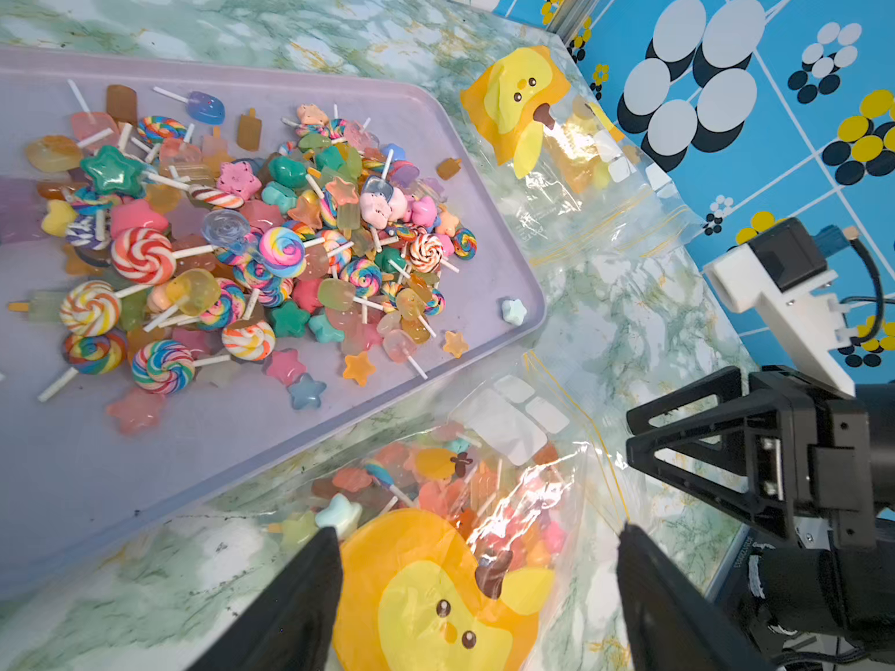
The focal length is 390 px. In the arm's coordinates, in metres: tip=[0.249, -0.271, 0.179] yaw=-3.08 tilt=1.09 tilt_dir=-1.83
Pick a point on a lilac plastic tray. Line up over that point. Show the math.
Lilac plastic tray: pixel (27, 488)
Where the gripper would land: (321, 560)
Gap right in the picture ~ -0.131 m
Gap up in the picture ~ 0.025 m
Picture right, in the arm's axes = (cos(yaw), sin(yaw)) = (cos(-3.08), sin(-3.08)) = (-0.998, -0.062)
Picture up, in the arm's axes = (-sin(yaw), cos(yaw)) = (0.062, -0.998)
Move = gap right * picture right + gap up * picture up = -0.131 * (-0.998, -0.062) + 0.025 * (0.062, -0.998) = (0.132, -0.017) m
Goal = tip + move = (0.249, -0.271) + (0.132, -0.017) = (0.381, -0.288) m
Length of the move = sqrt(0.132**2 + (-0.017)**2) = 0.133 m
Already lined up (within 0.02 m)? 0.133 >= 0.02, so no
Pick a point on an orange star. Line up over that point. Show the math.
Orange star: pixel (359, 367)
Where the gripper would land: (321, 560)
Gap right in the picture ~ 0.003 m
Gap up in the picture ~ 0.107 m
Picture right, in the arm's axes = (cos(yaw), sin(yaw)) = (cos(-3.08), sin(-3.08)) = (-0.998, -0.062)
Picture up, in the arm's axes = (-sin(yaw), cos(yaw)) = (0.062, -0.998)
Move = gap right * picture right + gap up * picture up = 0.003 * (-0.998, -0.062) + 0.107 * (0.062, -0.998) = (0.004, -0.107) m
Goal = tip + move = (0.249, -0.271) + (0.004, -0.107) = (0.253, -0.378) m
Length of the move = sqrt(0.004**2 + (-0.107)**2) = 0.107 m
Already lined up (within 0.02 m)? 0.107 >= 0.02, so no
